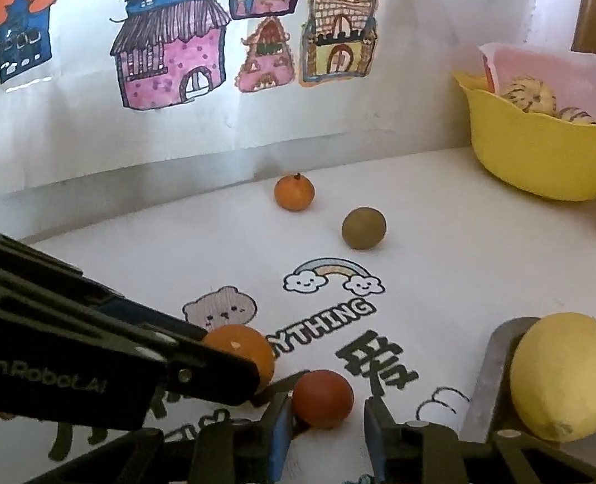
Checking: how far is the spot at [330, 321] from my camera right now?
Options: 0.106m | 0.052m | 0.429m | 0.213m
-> 0.213m
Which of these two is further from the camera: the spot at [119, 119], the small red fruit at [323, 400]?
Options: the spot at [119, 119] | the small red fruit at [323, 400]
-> the spot at [119, 119]
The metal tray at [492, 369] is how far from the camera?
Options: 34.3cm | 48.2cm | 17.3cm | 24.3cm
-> 17.3cm
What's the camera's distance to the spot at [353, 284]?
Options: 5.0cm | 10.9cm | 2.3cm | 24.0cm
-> 24.0cm
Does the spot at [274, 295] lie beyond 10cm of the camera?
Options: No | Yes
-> Yes
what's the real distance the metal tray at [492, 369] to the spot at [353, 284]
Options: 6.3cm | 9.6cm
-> 9.6cm
